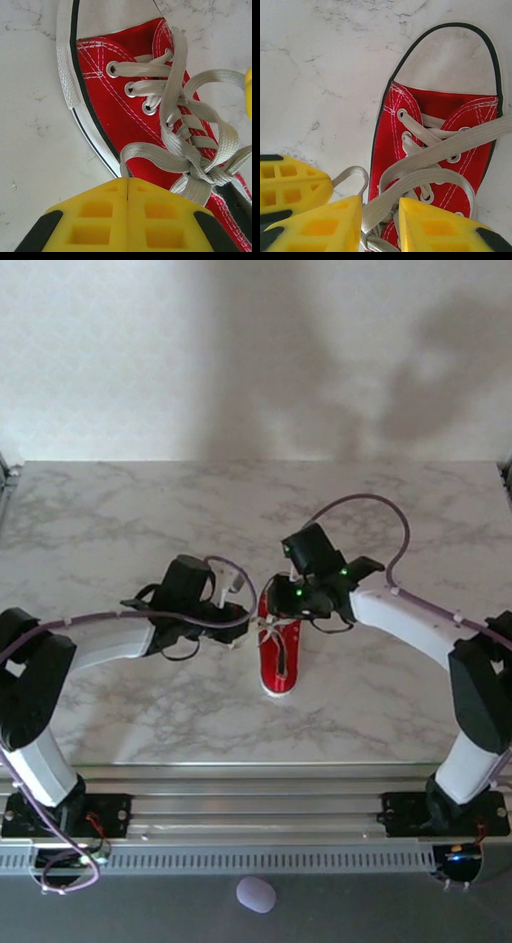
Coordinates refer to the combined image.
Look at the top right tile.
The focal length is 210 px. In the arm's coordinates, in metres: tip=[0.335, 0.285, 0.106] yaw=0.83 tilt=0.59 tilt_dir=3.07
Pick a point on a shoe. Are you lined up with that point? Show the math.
Shoe: at (437, 105)
Where the gripper would land: (400, 191)
Offset right in the picture ~ 0.019 m
Offset up in the picture ~ 0.052 m
Picture right, in the arm's axes = (cos(yaw), sin(yaw)) = (cos(0.83), sin(0.83)) = (0.675, 0.738)
Picture up, in the arm's axes = (-sin(yaw), cos(yaw)) = (-0.738, 0.675)
Move = offset right * picture right + offset up * picture up = 0.019 * (0.675, 0.738) + 0.052 * (-0.738, 0.675) = (-0.026, 0.049) m
Goal = tip + move = (0.335, 0.285) + (-0.026, 0.049) = (0.309, 0.334) m
Length of the move = sqrt((-0.026)**2 + 0.049**2) = 0.055 m
Lined up (within 0.02 m)? 0.055 >= 0.02, so no
